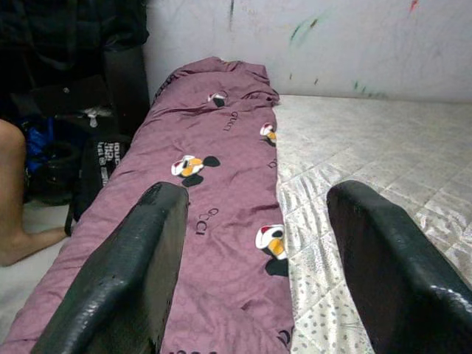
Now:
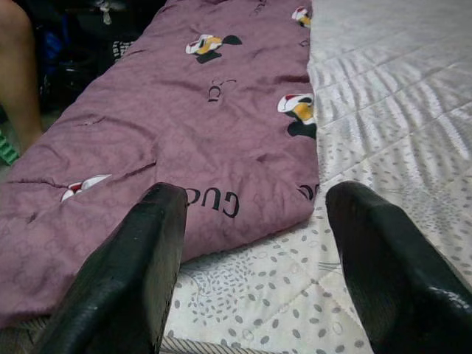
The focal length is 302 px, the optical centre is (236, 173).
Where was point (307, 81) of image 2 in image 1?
[277, 207]
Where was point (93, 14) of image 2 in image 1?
[80, 119]
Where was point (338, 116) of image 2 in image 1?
[304, 245]
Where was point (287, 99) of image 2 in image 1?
[262, 232]
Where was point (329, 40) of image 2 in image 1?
[292, 156]
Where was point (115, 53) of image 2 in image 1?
[99, 152]
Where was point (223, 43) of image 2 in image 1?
[204, 164]
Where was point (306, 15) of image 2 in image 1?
[272, 131]
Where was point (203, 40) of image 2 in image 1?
[186, 161]
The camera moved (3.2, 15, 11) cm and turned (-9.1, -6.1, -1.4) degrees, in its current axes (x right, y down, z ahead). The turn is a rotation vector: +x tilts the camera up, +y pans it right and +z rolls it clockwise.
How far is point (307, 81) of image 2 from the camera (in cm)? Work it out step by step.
In image 1: (277, 207)
Lens distortion: small
Without the rotation = (277, 207) rotated by (9.1, 6.1, 1.4) degrees = (310, 160)
Parallax in y = 160 - 81 = 79 px
Pixels from centre = 160 - 173 = -13 px
Depth = (focal length * move down - pixels from centre * move ahead) / parallax = (302 * 15 - (-13) * 11) / 79 = (4530 - (-143)) / 79 = 4673 / 79 = 59.2 cm
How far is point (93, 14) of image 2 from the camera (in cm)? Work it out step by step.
In image 1: (80, 119)
Lens distortion: small
Without the rotation = (80, 119) rotated by (9.1, 6.1, 1.4) degrees = (115, 68)
Parallax in y = 68 - 14 = 54 px
Pixels from centre = 68 - 173 = -105 px
Depth = (focal length * move down - pixels from centre * move ahead) / parallax = (302 * 15 - (-105) * 11) / 54 = (4530 - (-1155)) / 54 = 5685 / 54 = 105.3 cm
